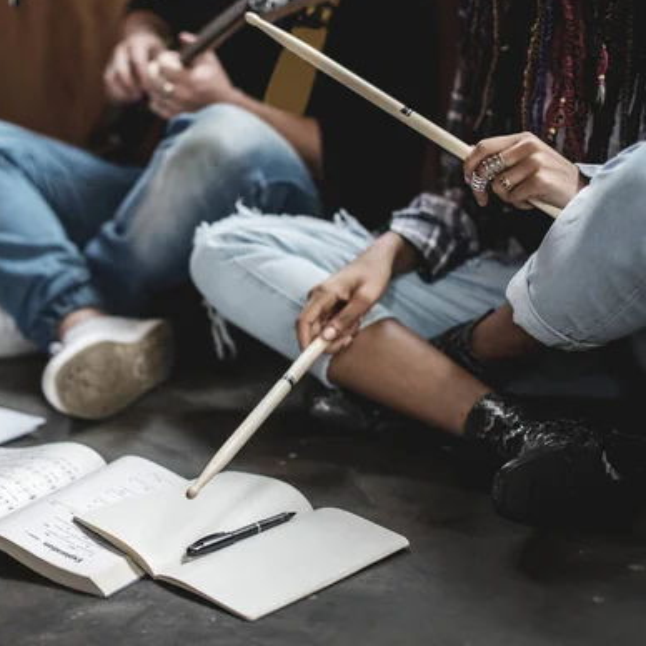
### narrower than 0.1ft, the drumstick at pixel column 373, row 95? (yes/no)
yes

